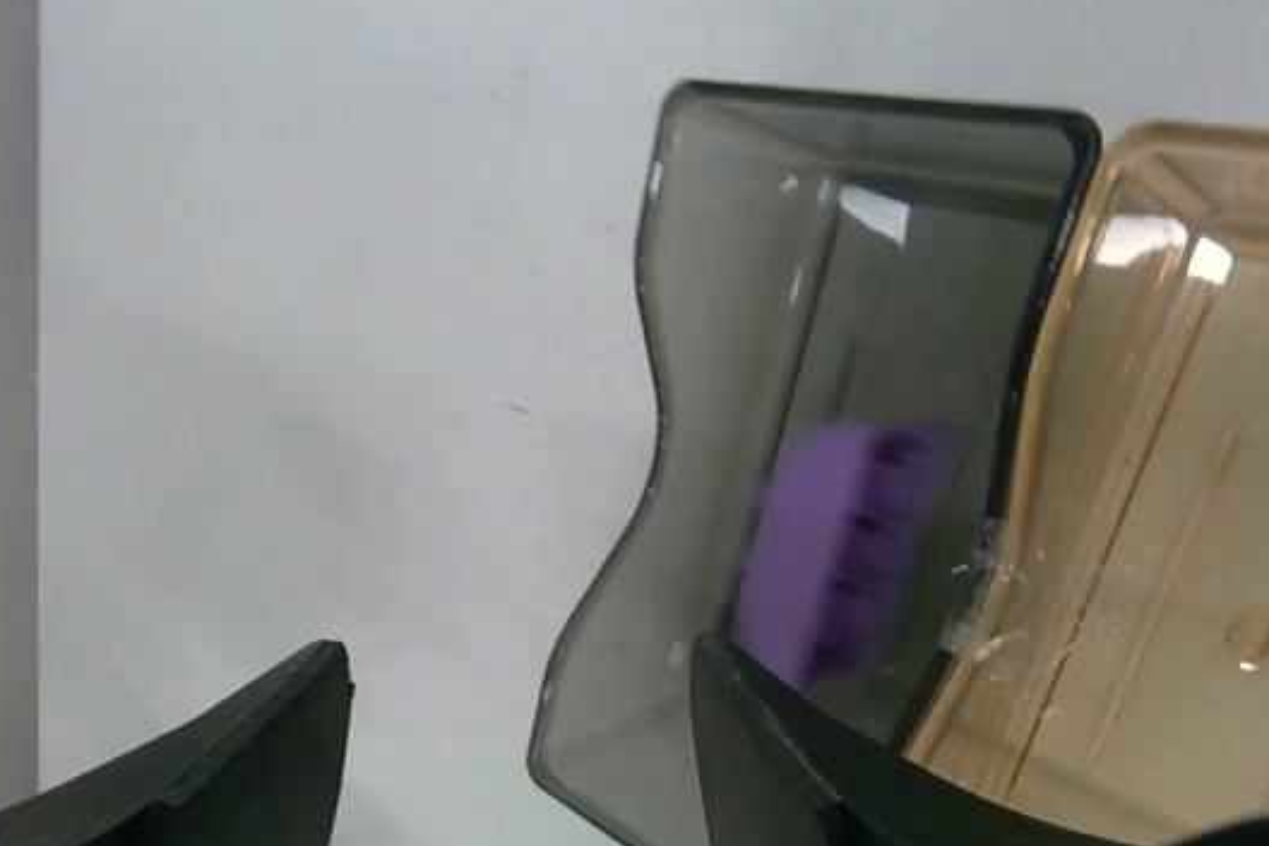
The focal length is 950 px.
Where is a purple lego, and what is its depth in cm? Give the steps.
Position in the image: (849, 551)
Endpoints: (757, 523), (911, 572)
Size in the image = sqrt((911 - 757)^2 + (572 - 523)^2) = 162 px
Actual size ≈ 3.8 cm
Depth = focal length * actual size / size in the image = 950 * 3.8 / 162 = 22.3 cm
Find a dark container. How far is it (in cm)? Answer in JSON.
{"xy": [741, 311], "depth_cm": 22.3}
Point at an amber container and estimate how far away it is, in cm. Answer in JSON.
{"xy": [1162, 503], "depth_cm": 18.9}
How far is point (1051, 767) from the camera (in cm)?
21.0
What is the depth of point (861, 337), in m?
0.227
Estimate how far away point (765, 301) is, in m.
0.232
